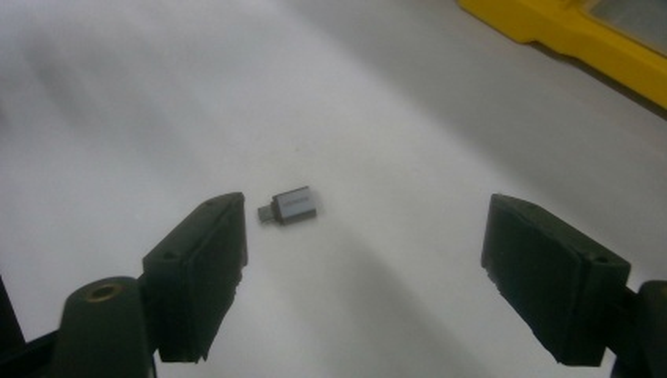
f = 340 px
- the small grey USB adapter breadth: 0.013 m
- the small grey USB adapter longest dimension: 0.026 m
